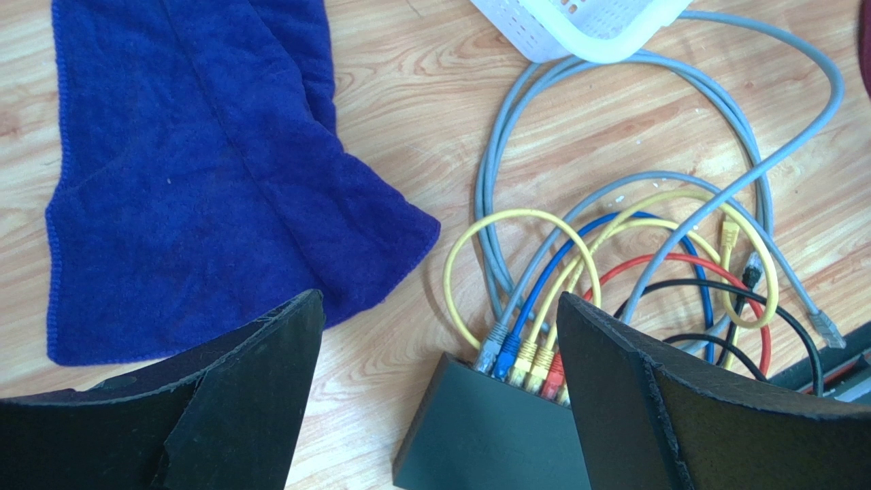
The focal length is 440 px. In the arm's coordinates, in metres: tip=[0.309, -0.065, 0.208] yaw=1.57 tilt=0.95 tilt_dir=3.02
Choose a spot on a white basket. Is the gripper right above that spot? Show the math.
White basket: at (561, 28)
Going straight down, the gripper lands at: (397, 290)
Error right in the image ≈ 0.086 m
Error up in the image ≈ 0.159 m
Image right, in the arm's axes = (cos(yaw), sin(yaw)) = (cos(1.57), sin(1.57)) = (0.001, 1.000)
Image up, in the arm's axes = (-sin(yaw), cos(yaw)) = (-1.000, 0.001)
Move = error right × image right + error up × image up = 0.086 × (0.001, 1.000) + 0.159 × (-1.000, 0.001) = (-0.159, 0.086) m
Goal = tip + move = (0.309, -0.065) + (-0.159, 0.086) = (0.150, 0.021) m
Distance to move = √((-0.159)² + 0.086²) = 0.181 m
Lined up (within 0.02 m)? 0.181 ≥ 0.02, so no
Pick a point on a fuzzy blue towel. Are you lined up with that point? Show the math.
Fuzzy blue towel: at (219, 211)
Going straight down, the gripper lands at: (397, 290)
Error right in the image ≈ -0.131 m
Error up in the image ≈ 0.056 m
Image right, in the arm's axes = (cos(yaw), sin(yaw)) = (cos(1.57), sin(1.57)) = (0.001, 1.000)
Image up, in the arm's axes = (-sin(yaw), cos(yaw)) = (-1.000, 0.001)
Move = error right × image right + error up × image up = -0.131 × (0.001, 1.000) + 0.056 × (-1.000, 0.001) = (-0.056, -0.131) m
Goal = tip + move = (0.309, -0.065) + (-0.056, -0.131) = (0.253, -0.196) m
Distance to move = √((-0.056)² + (-0.131)²) = 0.142 m
Lined up (within 0.02 m)? 0.142 ≥ 0.02, so no
